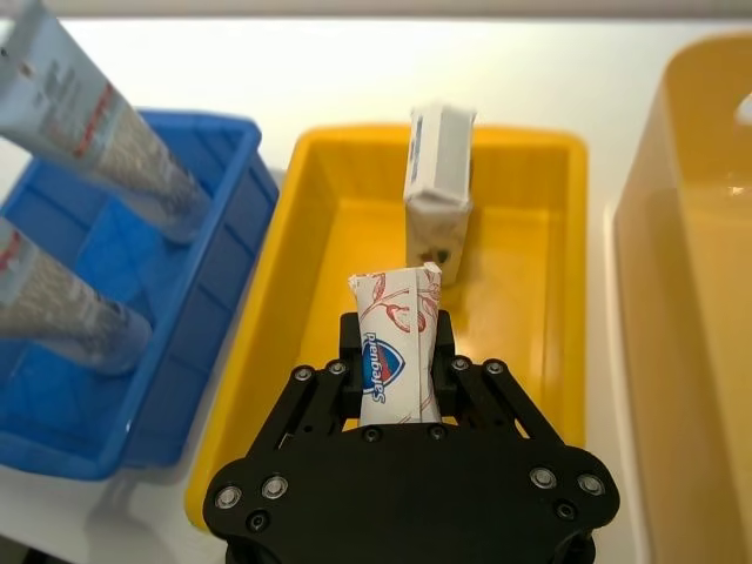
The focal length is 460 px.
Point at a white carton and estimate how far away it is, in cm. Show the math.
Pixel: (396, 347)
Opposite edges: (361, 345), (435, 342)
Size in pixels = √((435 − 361)² + (345 − 342)²) = 74 px
Actual size ≈ 2.5 cm
Depth = focal length × actual size / size in pixels = 460 × 2.5 / 74 = 15.5 cm
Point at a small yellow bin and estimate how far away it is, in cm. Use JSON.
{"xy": [294, 306], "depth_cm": 30.2}
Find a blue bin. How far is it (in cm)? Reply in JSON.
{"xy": [71, 423], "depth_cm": 32.5}
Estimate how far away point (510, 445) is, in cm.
11.6
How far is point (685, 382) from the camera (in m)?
0.184
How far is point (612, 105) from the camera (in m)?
0.365
